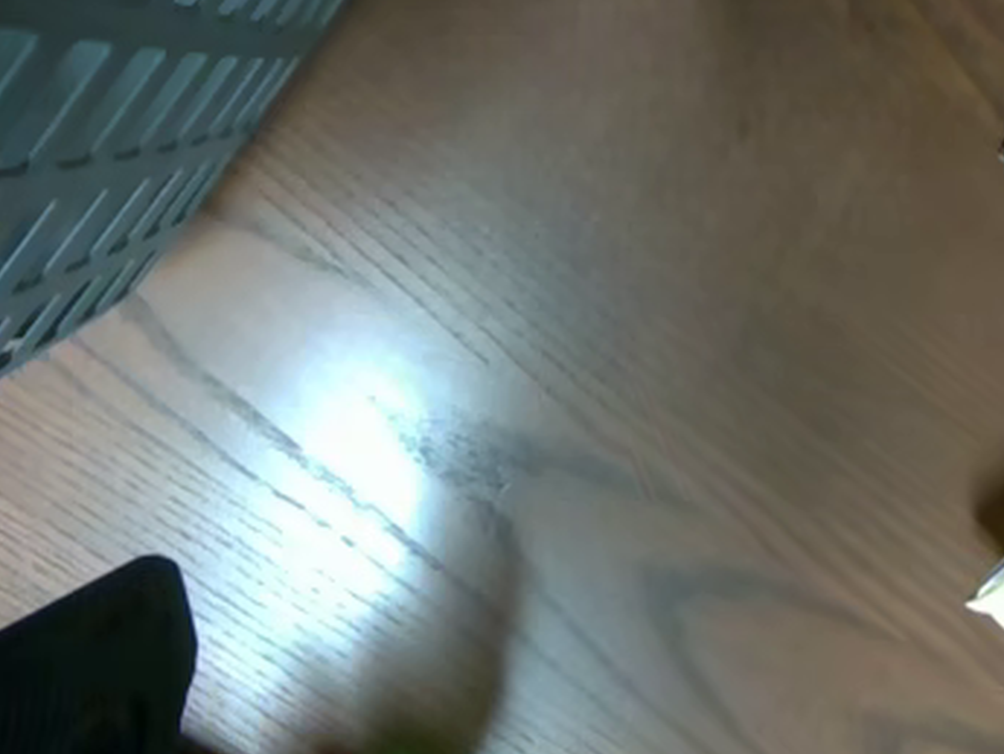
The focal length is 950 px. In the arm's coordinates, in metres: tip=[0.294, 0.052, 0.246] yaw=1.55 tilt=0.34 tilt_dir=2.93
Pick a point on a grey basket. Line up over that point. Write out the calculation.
Grey basket: pixel (7, 56)
Where the gripper would land: (588, 287)
Gap right in the picture ~ -0.090 m
Gap up in the picture ~ 0.060 m
Picture right, in the arm's axes = (cos(yaw), sin(yaw)) = (cos(1.55), sin(1.55)) = (0.021, 1.000)
Picture up, in the arm's axes = (-sin(yaw), cos(yaw)) = (-1.000, 0.021)
Move = gap right * picture right + gap up * picture up = -0.090 * (0.021, 1.000) + 0.060 * (-1.000, 0.021) = (-0.062, -0.089) m
New position = tip + move = (0.294, 0.052) + (-0.062, -0.089) = (0.232, -0.037) m
Distance to move = sqrt((-0.062)**2 + (-0.089)**2) = 0.108 m
Lined up to begin with (within 0.02 m)? 0.108 >= 0.02, so no
